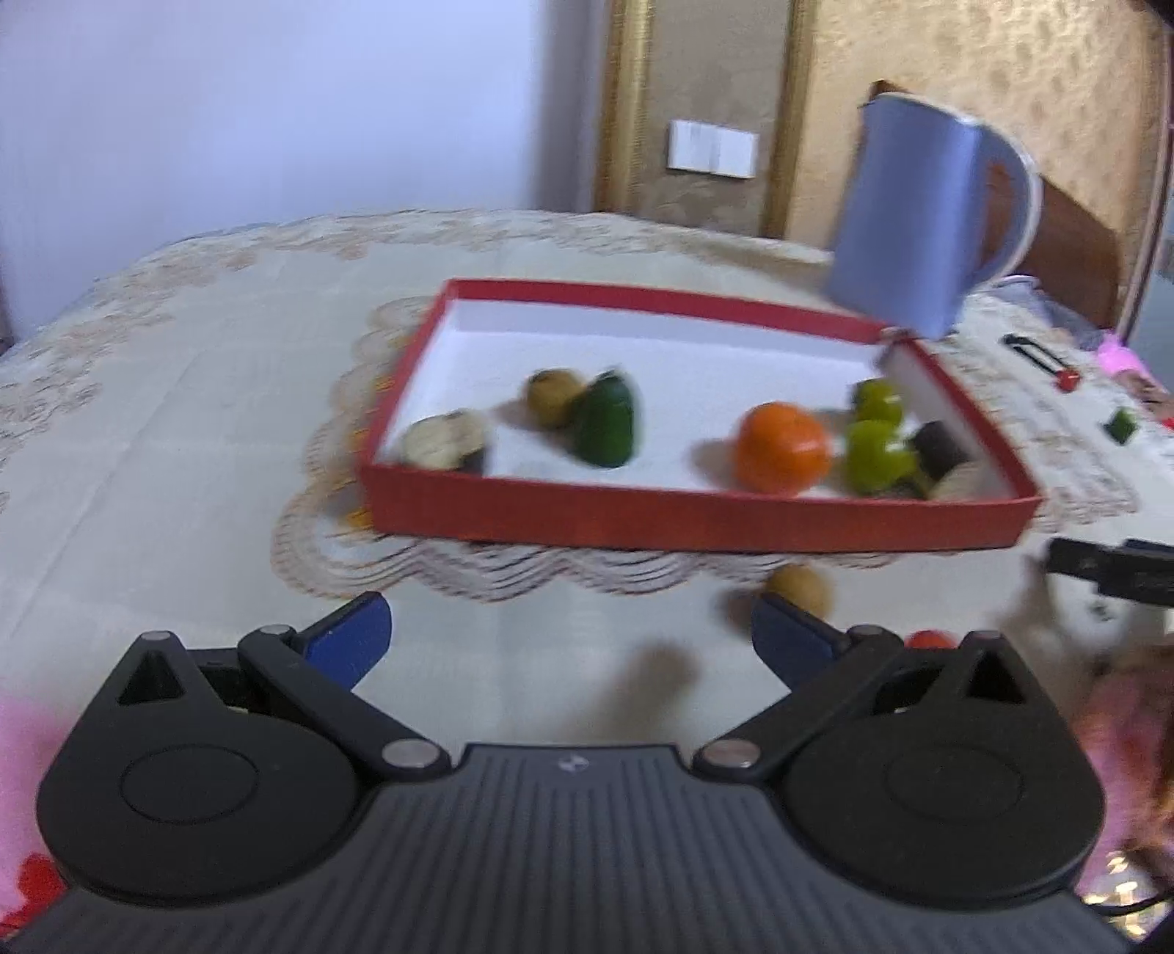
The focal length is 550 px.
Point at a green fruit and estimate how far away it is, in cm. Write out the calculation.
Location: (605, 412)
Opposite edges: (604, 373), (604, 467)
Size in pixels = 467 - 373 = 94 px
Actual size ~ 3.9 cm
Depth = focal length * actual size / size in pixels = 550 * 3.9 / 94 = 22.8 cm
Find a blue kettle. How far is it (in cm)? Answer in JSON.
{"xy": [907, 263], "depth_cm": 40.6}
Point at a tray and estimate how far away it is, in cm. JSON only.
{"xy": [703, 359], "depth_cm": 32.1}
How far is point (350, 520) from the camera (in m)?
0.196
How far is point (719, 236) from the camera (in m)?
0.614
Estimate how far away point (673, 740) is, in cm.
13.9
